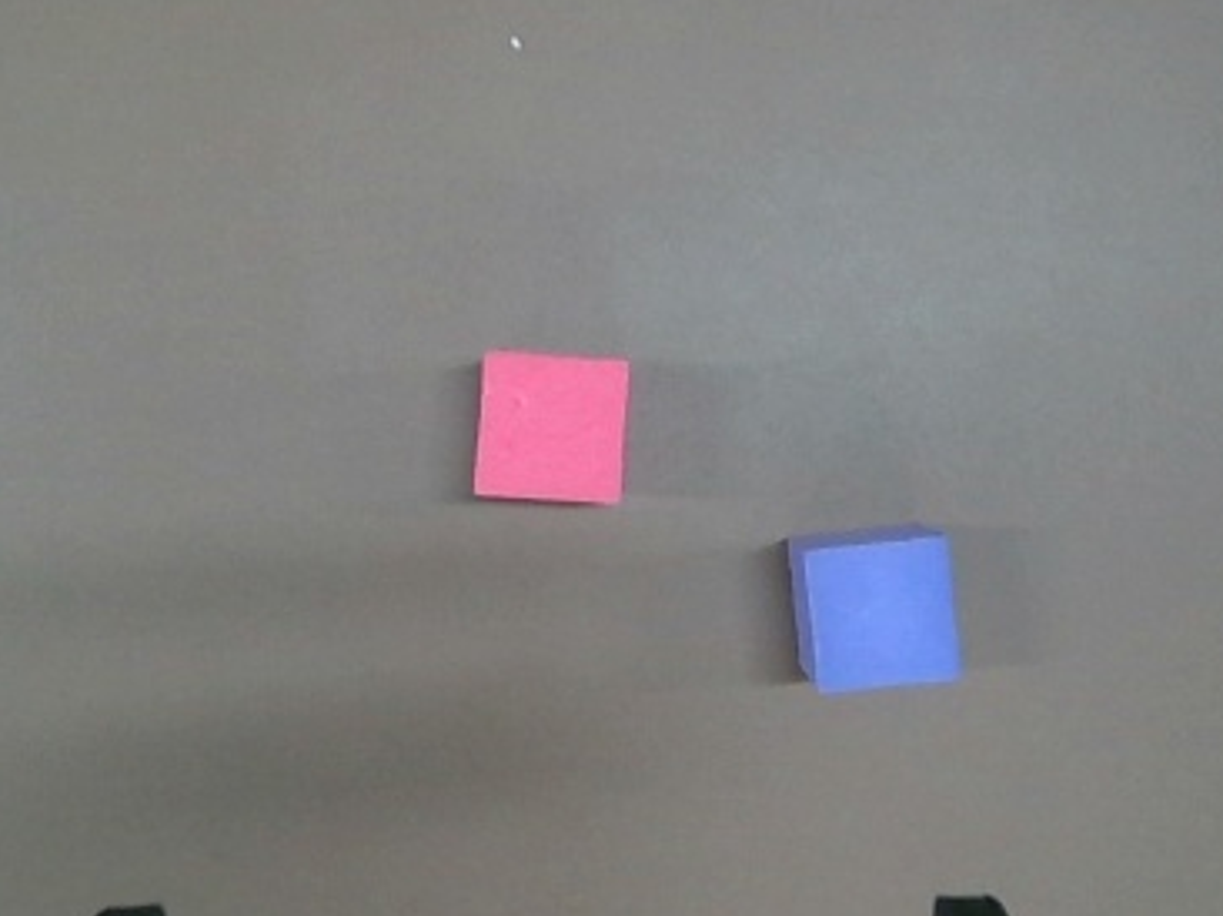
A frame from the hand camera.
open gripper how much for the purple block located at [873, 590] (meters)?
0.064 m

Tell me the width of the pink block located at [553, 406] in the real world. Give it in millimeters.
57 mm

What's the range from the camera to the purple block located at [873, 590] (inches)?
20.8 in

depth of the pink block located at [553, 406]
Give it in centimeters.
52.5 cm

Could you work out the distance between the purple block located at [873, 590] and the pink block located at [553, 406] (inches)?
5.9 in

